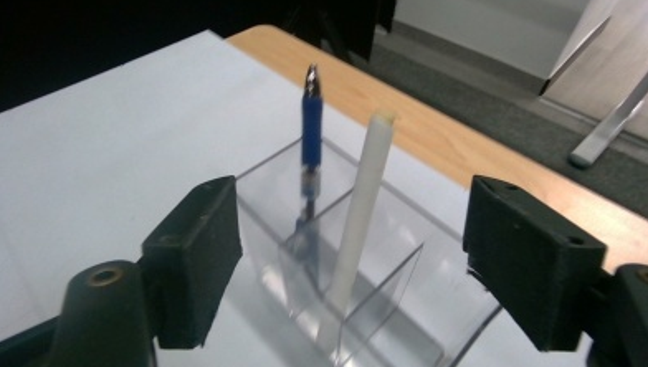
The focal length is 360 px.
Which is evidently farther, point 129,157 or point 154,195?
point 129,157

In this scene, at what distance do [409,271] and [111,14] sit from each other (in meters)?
0.967

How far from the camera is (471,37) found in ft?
5.170

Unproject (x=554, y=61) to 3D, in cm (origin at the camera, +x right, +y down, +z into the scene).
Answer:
(90.3, -47.6, 140.2)

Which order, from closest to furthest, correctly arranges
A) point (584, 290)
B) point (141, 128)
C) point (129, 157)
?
point (584, 290) → point (129, 157) → point (141, 128)

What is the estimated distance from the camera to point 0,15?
69.0cm

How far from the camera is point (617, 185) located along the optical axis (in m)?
1.178

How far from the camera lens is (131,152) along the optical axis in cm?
33.8

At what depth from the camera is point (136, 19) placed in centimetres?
90.0

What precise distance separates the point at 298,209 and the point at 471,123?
1.319 meters

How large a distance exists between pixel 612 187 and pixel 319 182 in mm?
1350

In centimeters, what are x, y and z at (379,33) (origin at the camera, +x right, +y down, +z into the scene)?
(27.9, -75.6, 180.7)

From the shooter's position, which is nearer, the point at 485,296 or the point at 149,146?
the point at 485,296

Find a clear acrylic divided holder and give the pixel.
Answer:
(359, 311)

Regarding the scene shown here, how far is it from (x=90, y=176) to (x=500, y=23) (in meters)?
1.607

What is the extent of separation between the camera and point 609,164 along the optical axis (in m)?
1.243

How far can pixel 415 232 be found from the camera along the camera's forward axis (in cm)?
18.2

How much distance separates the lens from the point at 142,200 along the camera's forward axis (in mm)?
301
